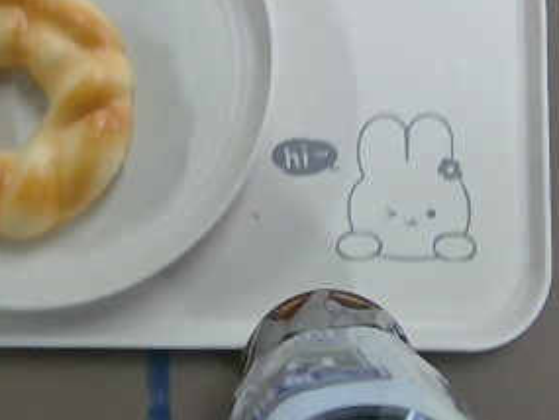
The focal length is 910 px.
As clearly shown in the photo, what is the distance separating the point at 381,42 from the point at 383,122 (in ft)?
0.12

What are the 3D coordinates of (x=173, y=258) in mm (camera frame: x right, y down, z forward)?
(-42, 19, 368)

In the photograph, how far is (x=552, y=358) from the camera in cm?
39.9

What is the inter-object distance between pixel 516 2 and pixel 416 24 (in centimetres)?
4.7

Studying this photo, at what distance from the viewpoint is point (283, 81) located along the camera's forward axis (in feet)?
1.31

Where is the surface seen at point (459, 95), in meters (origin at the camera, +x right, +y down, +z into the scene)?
(0.081, -0.051, 0.401)

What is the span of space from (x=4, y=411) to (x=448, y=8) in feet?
0.85

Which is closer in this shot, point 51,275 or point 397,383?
point 397,383

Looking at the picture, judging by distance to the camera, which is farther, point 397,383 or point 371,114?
point 371,114

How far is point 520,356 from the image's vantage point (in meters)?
0.40

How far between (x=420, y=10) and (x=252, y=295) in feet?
0.48

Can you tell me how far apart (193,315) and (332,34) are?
137mm

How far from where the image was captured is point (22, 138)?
391 millimetres

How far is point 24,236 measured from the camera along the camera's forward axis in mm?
379

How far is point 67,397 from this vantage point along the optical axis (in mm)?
398

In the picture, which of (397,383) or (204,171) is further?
(204,171)

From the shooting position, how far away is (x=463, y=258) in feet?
1.31

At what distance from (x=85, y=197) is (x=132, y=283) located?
0.04m

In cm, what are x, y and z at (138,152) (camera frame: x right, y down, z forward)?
(-6.1, -2.5, 39.4)

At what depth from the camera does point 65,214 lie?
376 millimetres

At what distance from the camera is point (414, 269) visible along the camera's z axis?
398mm
